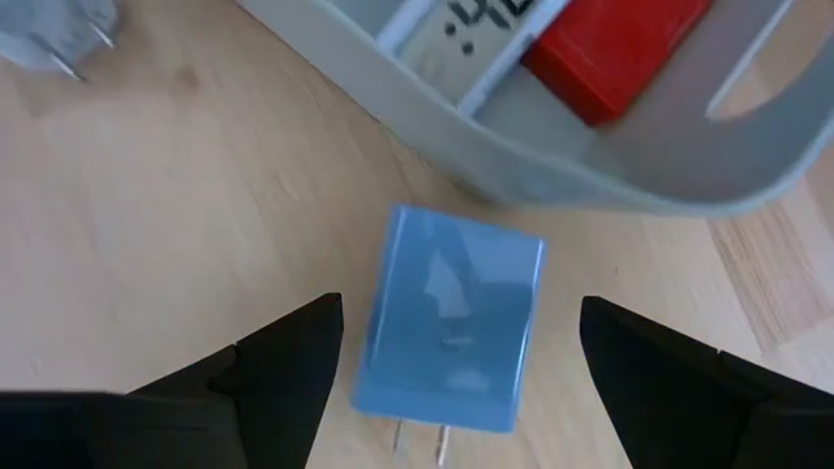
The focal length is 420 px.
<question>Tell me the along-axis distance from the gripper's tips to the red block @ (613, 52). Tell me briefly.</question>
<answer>4.8cm or so.</answer>
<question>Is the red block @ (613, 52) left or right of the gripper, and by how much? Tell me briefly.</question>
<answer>I'd say 5.1cm to the right.</answer>
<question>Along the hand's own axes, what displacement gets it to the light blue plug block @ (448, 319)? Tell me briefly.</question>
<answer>Roughly 0.2cm to the left, 0.4cm down and 0.4cm forward.</answer>
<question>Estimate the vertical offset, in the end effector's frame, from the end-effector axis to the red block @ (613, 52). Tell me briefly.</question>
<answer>It's 6.6cm up.</answer>
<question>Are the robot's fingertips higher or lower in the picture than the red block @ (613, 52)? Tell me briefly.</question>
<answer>In the picture, the robot's fingertips appear lower than the red block @ (613, 52).</answer>
